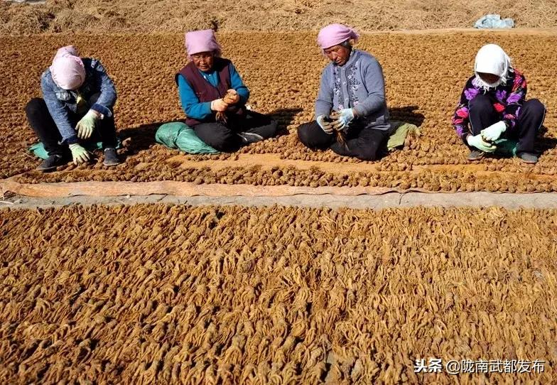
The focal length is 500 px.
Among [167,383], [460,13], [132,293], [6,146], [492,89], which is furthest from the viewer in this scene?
[460,13]

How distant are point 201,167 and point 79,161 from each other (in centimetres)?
89

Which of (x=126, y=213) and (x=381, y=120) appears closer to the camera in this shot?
(x=126, y=213)

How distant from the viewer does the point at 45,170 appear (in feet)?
11.6

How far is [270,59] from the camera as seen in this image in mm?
6195

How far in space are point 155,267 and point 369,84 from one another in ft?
6.15

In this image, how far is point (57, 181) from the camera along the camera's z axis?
3389 millimetres

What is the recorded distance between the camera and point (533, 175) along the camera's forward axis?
3082 millimetres

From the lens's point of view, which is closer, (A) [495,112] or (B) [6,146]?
(A) [495,112]

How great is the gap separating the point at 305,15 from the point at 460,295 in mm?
8456

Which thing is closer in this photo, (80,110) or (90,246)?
(90,246)

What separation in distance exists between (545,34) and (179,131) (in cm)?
578

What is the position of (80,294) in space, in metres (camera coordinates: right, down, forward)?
(-0.90, 0.47, 2.27)

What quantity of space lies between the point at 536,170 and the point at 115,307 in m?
2.59

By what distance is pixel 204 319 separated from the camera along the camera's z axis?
2.06m

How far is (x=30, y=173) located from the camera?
3521 millimetres

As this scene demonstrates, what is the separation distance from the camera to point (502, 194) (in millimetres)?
2893

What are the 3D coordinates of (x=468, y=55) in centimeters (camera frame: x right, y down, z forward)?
(224, -161, 587)

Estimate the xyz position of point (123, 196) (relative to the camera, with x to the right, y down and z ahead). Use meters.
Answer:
(-1.00, 0.03, 3.23)

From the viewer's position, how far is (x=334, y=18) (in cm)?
939

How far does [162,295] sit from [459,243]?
1442 mm

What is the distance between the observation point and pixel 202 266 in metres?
2.40

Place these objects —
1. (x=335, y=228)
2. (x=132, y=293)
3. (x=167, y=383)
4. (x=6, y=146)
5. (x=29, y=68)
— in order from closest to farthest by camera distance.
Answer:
(x=167, y=383), (x=132, y=293), (x=335, y=228), (x=6, y=146), (x=29, y=68)
